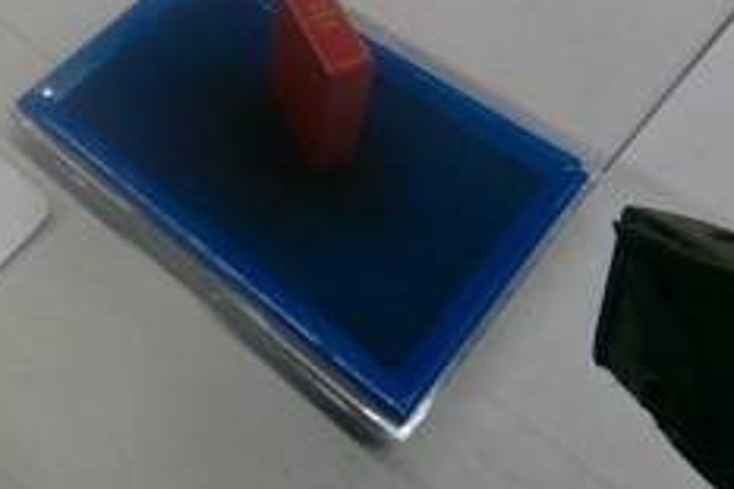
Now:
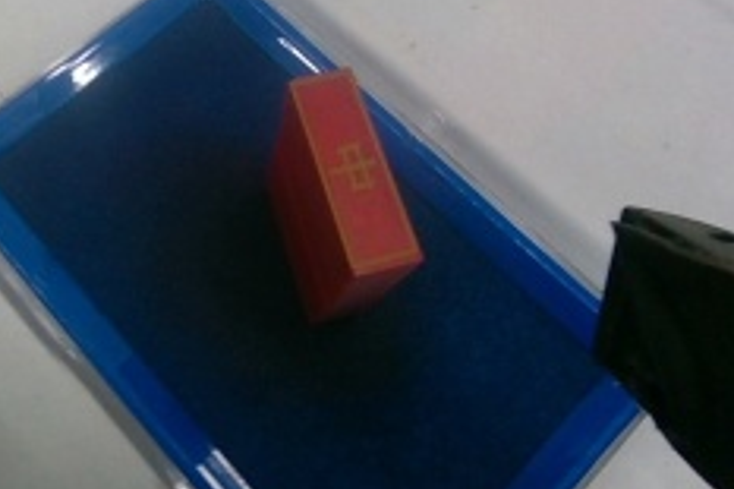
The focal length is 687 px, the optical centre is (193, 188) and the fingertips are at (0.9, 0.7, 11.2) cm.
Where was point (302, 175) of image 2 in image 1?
[290, 39]
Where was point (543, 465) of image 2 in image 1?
[504, 248]
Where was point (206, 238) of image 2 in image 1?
[230, 129]
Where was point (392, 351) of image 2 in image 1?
[379, 186]
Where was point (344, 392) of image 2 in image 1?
[347, 218]
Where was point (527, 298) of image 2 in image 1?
[474, 139]
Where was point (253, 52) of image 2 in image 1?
[249, 5]
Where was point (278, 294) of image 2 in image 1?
[288, 159]
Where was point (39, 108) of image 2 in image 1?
[94, 60]
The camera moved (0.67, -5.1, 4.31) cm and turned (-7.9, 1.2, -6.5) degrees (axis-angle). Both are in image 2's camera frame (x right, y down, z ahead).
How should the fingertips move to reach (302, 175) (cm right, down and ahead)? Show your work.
In image 1: (290, 39)
Lens distortion: small
Corrected for the turn = (290, 39) rotated by (7.9, -1.2, 6.5) degrees = (301, -51)
Disparity in y = -51 − 175 = -226 px
Pixels from centre = -51 − 188 = -239 px
Depth = (focal length × move down − pixels from centre × move ahead) ÷ disparity = (687 × (-5.1) − (-239) × 4.31) ÷ (-226) = (-3503.7 − (-1030.09)) ÷ (-226) = -2473.61 ÷ (-226) = 10.9 cm
Right of the camera = (x − centre x) × depth ÷ focal length = (302 − 193) × 10.9 ÷ 687 = 1.7 cm
Down from the camera = (y − centre y) × depth ÷ focal length = (175 − 188) × 10.9 ÷ 687 = -0.2 cm
Offset = (right, down, depth) − fingertips = (1.7, -0.2, 10.9) − (0.9, 0.7, 11.2) = (0.8, -0.9, -0.3) cm
Between the fingers? yes
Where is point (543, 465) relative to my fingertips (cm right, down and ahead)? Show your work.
In image 1: (504, 248)
Lens distortion: small
Corrected for the turn = (504, 248) rotated by (7.9, -1.2, 6.5) degrees = (482, 187)
Disparity in y = 187 − 465 = -278 px
Pixels from centre = 187 − 188 = -1 px
Depth = (focal length × move down − pixels from centre × move ahead) ÷ disparity = (687 × (-5.1) − (-1) × 4.31) ÷ (-278) = (-3503.7 − (-4.31)) ÷ (-278) = -3499.39 ÷ (-278) = 12.6 cm
Right of the camera = (x − centre x) × depth ÷ focal length = (543 − 193) × 12.6 ÷ 687 = 6.4 cm
Down from the camera = (y − centre y) × depth ÷ focal length = (465 − 188) × 12.6 ÷ 687 = 5.1 cm
Offset = (right, down, depth) − fingertips = (6.4, 5.1, 12.6) − (0.9, 0.7, 11.2) = (5.5, 4.4, 1.4) cm
Between the fingers? no
